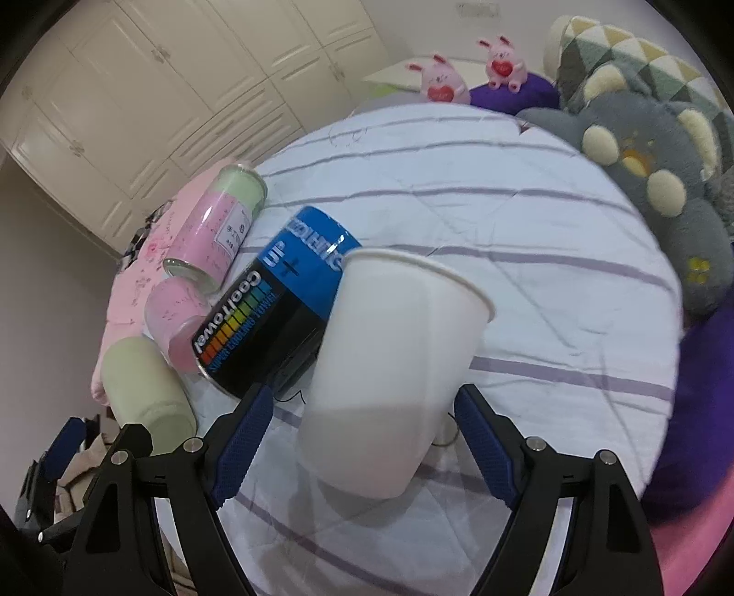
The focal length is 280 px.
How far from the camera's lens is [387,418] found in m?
0.094

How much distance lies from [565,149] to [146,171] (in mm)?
2038

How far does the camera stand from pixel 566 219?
0.140 m

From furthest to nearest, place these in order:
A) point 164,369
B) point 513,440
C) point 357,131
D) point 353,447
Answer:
point 357,131 > point 164,369 > point 353,447 > point 513,440

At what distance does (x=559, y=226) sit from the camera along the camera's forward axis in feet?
0.461

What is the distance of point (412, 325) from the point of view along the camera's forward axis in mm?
93

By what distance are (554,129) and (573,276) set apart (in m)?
0.573

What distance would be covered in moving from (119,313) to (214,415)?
1.048 meters

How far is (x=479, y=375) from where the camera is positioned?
5.04 inches

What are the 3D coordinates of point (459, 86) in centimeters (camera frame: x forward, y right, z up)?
(41.7, 20.3, 47.4)

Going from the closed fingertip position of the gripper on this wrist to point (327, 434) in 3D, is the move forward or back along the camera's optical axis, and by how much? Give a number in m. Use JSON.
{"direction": "back", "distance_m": 0.028}

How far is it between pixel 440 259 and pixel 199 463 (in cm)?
16.2

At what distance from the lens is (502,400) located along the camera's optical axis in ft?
0.386

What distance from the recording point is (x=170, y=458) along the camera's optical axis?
63mm

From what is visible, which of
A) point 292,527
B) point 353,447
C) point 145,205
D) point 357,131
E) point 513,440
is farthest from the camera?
point 145,205

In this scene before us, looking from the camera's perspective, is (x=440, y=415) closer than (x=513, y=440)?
No

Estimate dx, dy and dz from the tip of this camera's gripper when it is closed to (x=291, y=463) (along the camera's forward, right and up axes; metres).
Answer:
(0.017, -0.042, -0.050)

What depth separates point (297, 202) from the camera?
0.266 meters

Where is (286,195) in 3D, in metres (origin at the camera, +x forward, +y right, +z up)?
(0.283, -0.083, 0.131)

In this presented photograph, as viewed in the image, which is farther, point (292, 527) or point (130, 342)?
point (130, 342)

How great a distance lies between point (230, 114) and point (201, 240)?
168.4cm

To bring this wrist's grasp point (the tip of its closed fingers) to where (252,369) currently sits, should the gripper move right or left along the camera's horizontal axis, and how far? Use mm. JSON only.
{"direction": "left", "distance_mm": 58}

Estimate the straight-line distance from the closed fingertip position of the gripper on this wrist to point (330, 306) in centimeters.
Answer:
4.7

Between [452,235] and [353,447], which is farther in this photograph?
[452,235]

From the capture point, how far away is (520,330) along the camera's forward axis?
0.128 metres

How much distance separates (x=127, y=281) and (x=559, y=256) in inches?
54.50

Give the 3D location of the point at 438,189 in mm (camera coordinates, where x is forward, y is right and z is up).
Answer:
(196, 59, 96)
